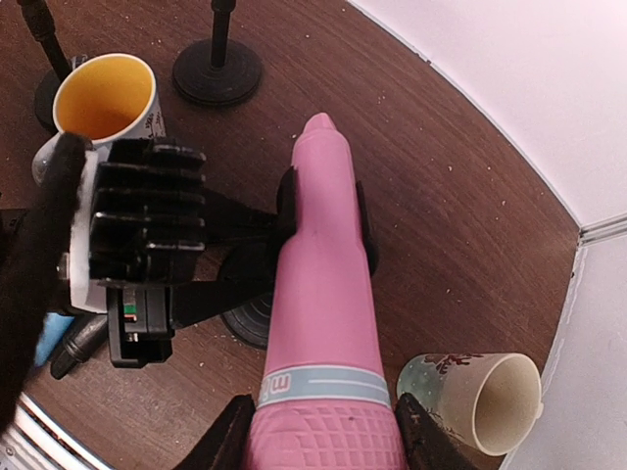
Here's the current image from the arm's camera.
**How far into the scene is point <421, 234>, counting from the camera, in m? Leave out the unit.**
0.398

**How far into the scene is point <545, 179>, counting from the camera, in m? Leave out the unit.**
0.524

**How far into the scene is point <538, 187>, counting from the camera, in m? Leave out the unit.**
0.508

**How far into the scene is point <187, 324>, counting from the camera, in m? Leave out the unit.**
0.134

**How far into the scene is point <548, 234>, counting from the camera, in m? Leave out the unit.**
0.488

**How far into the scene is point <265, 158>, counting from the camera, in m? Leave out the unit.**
0.359

